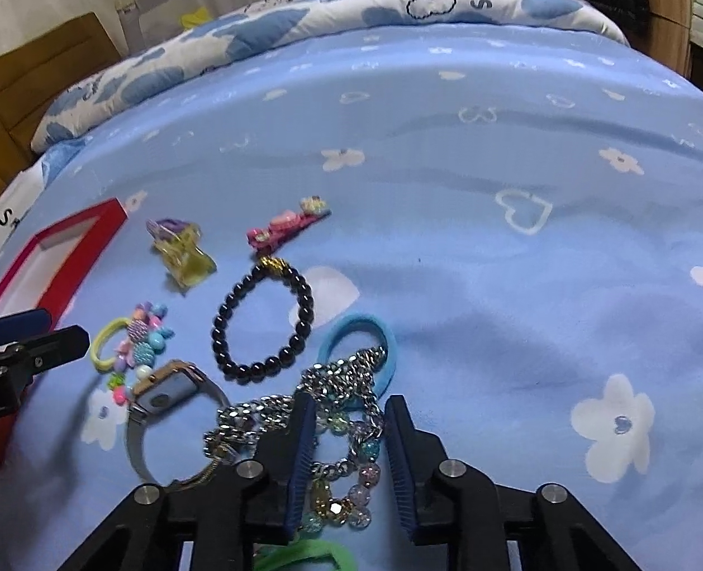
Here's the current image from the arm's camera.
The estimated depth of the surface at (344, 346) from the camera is 15.0 cm.
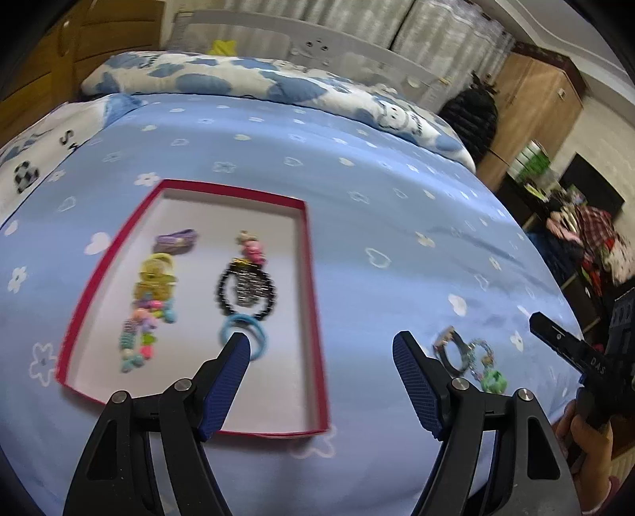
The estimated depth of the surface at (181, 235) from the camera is 23.2 cm.
